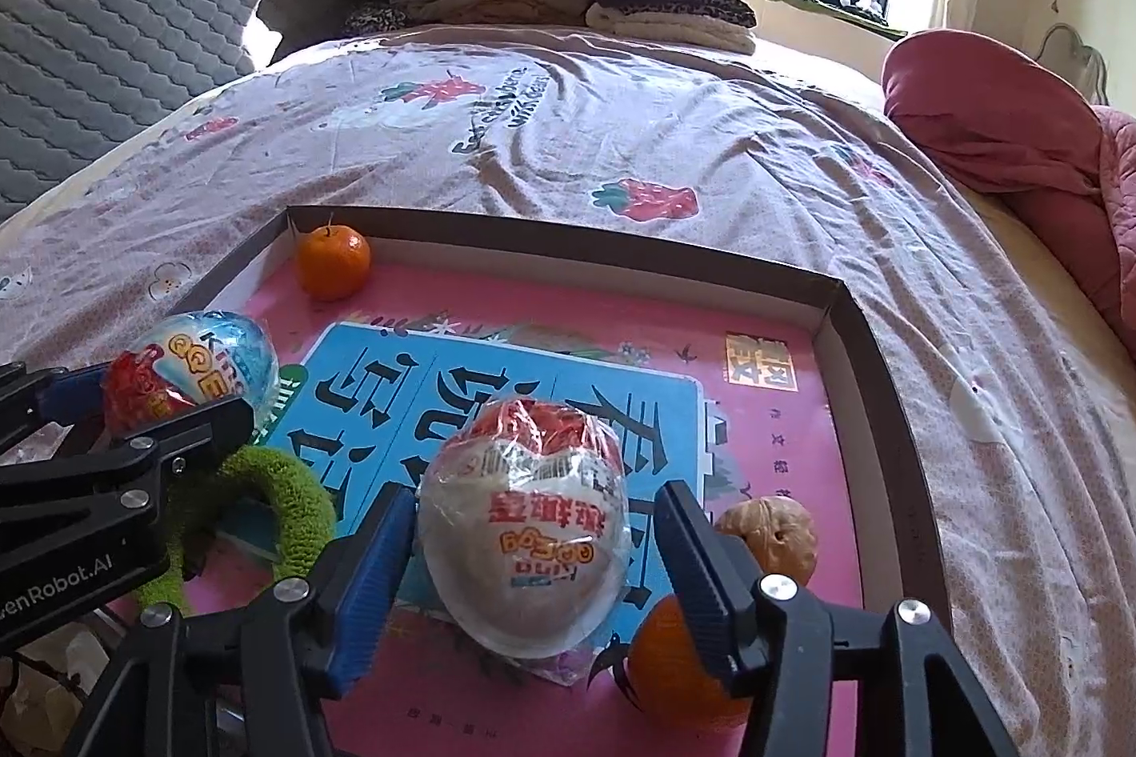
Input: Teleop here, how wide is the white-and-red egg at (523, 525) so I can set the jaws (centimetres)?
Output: 4.8 centimetres.
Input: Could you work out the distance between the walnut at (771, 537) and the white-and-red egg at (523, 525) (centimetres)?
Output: 7.0 centimetres.
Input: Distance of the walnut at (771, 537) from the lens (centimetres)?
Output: 11.5 centimetres.
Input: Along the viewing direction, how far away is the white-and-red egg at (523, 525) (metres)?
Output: 0.096 metres.
